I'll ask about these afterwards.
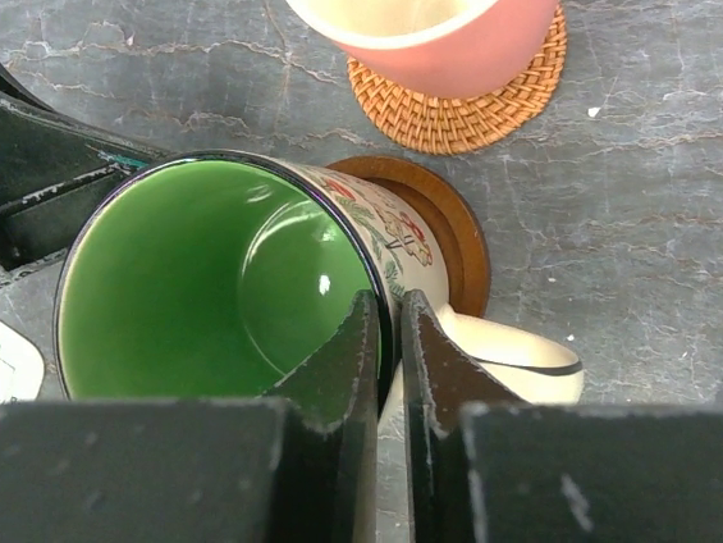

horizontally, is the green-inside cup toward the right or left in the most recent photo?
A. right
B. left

B. left

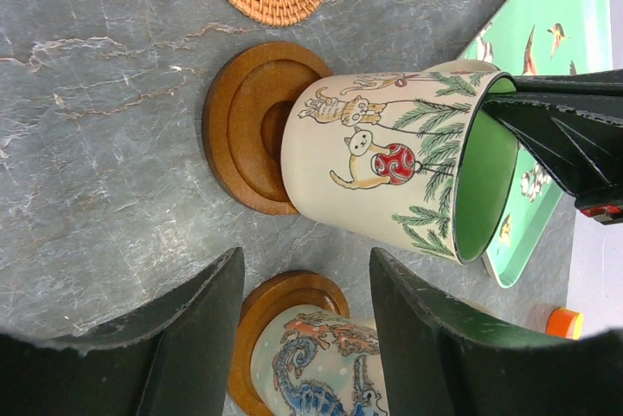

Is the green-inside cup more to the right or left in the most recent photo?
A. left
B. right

B. right

